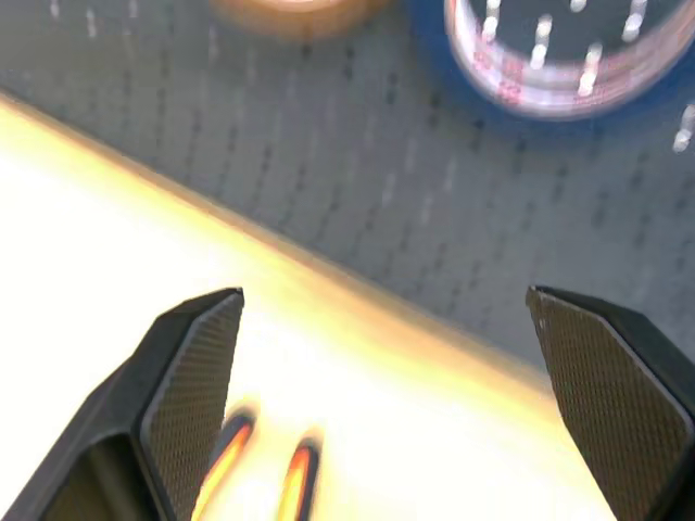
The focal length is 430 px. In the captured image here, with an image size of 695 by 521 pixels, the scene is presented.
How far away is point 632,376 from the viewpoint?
0.067m

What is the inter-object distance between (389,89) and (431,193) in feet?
0.176

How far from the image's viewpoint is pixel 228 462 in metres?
0.193

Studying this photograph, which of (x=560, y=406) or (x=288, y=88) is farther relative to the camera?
(x=288, y=88)

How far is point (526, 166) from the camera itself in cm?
19.4

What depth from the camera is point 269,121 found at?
0.224 m

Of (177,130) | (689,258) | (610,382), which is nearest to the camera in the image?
(610,382)

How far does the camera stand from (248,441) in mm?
202

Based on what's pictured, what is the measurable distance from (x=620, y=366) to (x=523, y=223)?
0.147 m

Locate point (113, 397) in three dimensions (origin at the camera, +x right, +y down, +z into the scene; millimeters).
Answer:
(-33, 20, 60)

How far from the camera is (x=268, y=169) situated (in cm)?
23.6

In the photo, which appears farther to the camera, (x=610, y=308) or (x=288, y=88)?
(x=288, y=88)

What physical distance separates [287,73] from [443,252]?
12.1 cm

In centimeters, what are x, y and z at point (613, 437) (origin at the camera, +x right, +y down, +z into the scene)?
(4.6, 3.0, 7.1)

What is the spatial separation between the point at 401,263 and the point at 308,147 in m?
0.080

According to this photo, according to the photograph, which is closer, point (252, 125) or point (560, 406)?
point (560, 406)

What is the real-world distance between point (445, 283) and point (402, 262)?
0.026 meters

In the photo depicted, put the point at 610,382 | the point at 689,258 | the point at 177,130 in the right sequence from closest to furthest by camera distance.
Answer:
the point at 610,382
the point at 689,258
the point at 177,130

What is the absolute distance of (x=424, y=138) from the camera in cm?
20.2

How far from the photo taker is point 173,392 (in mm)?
64

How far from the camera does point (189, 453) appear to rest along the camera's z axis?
6.9 centimetres

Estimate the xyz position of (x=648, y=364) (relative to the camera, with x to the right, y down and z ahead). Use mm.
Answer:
(47, 16, 64)

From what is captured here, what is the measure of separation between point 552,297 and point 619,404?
0.027 metres
